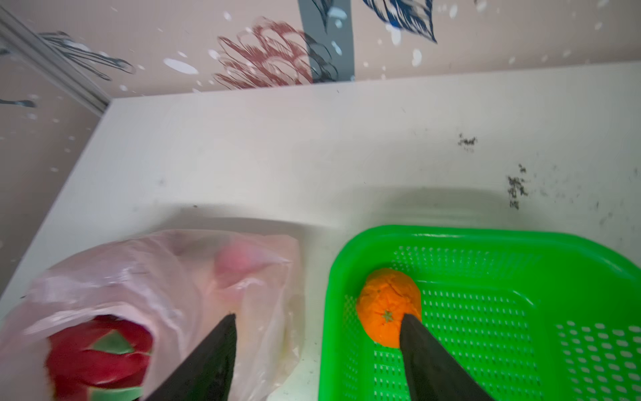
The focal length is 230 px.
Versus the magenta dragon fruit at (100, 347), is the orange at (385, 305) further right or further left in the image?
Right.
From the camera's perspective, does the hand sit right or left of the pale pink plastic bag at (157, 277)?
Right.
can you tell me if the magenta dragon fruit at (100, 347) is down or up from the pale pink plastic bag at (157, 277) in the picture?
Down.
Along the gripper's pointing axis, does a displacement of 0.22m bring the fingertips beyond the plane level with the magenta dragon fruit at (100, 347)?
Yes.
